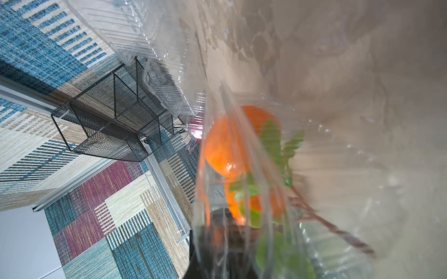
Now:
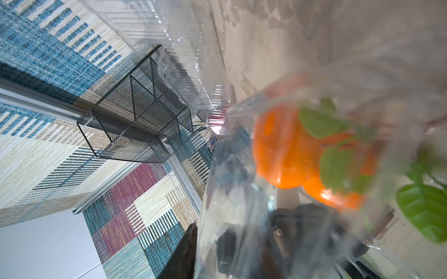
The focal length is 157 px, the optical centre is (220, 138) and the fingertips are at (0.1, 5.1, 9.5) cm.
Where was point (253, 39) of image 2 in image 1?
[228, 63]
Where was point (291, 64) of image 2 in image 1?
[254, 90]
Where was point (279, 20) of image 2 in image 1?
[244, 56]
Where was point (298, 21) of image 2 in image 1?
[256, 61]
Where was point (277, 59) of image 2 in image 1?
[245, 83]
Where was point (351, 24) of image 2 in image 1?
[288, 73]
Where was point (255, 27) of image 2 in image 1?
[229, 55]
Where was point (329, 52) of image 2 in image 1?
[275, 87]
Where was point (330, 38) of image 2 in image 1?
[276, 78]
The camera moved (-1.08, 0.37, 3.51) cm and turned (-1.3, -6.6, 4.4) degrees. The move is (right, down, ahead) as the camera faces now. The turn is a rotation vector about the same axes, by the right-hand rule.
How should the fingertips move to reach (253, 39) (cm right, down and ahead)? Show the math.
Match in image 1: (228, 63)
Lens distortion: small
Without the rotation = (228, 63) rotated by (1.3, 6.6, -4.4) degrees = (240, 57)
Shift in y = 57 - 39 = 18 px
Pixels from centre = 57 - 138 = -81 px
Depth = (focal length * move down - pixels from centre * move ahead) / shift = (157 * 0.37 - (-81) * 3.51) / 18 = (58.09 - (-284.31)) / 18 = 342.4 / 18 = 19.0 cm
Right of the camera ≈ 4.0 cm
Down from the camera ≈ -11.2 cm
From the fingertips = (right, down, depth) - fingertips = (4.0, -11.2, 19.0) - (0.1, 5.1, 9.5) = (3.9, -16.3, 9.5) cm
Would closing now pinch that exact spot? no
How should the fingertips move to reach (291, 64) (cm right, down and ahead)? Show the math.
Match in image 1: (254, 90)
Lens distortion: small
Without the rotation = (254, 90) rotated by (1.3, 6.6, -4.4) degrees = (270, 81)
Shift in x = 270 - 291 = -21 px
Pixels from centre = 270 - 220 = 50 px
Depth = (focal length * move right - pixels from centre * move ahead) / shift = (157 * (-1.08) - 50 * 3.51) / (-21) = (-169.56 - 175.5) / (-21) = -345.06 / (-21) = 16.4 cm
Right of the camera ≈ 7.4 cm
Down from the camera ≈ -7.2 cm
From the fingertips = (right, down, depth) - fingertips = (7.4, -7.2, 16.4) - (0.1, 5.1, 9.5) = (7.3, -12.3, 6.9) cm
Would closing now pinch that exact spot? no
